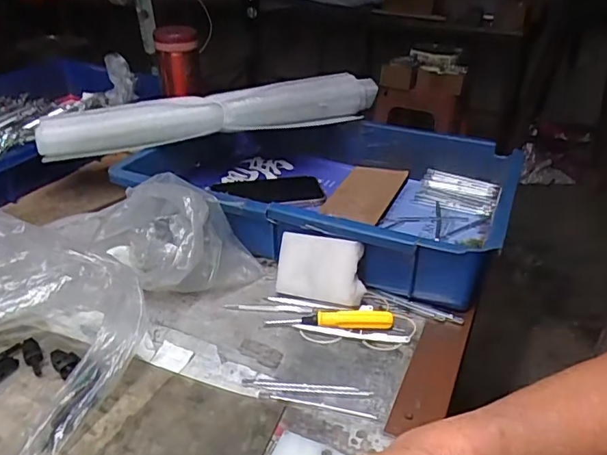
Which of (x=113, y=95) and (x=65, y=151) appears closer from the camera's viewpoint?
(x=65, y=151)

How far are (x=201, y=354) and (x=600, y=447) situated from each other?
29.8cm

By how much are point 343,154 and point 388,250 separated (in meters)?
0.283

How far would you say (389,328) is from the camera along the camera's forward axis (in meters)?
0.460

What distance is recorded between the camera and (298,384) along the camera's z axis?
40.9 cm

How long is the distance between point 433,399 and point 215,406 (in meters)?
0.169

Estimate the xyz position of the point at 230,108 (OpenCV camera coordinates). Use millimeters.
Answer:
(-91, -149, 634)

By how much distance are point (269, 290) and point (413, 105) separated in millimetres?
1255

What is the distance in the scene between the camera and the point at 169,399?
394 mm

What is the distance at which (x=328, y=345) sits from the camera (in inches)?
17.71

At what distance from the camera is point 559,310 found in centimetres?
136.6

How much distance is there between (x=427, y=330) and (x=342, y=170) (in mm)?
342

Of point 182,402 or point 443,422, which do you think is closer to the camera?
point 443,422

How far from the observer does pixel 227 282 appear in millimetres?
512

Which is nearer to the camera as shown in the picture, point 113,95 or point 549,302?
point 113,95

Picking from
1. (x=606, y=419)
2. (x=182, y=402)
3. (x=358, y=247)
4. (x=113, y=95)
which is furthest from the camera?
(x=113, y=95)

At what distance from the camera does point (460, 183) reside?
670 mm

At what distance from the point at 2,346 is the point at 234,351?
19.7 centimetres

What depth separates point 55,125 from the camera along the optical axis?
571 mm

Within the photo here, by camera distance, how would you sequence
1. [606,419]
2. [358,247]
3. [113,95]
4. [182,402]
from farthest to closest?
[113,95] → [358,247] → [182,402] → [606,419]

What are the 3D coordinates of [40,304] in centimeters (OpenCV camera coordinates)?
(-19.4, 5.6, 37.4)

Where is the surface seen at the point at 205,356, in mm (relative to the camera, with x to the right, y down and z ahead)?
(-84, 111, 437)

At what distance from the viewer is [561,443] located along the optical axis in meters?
0.284
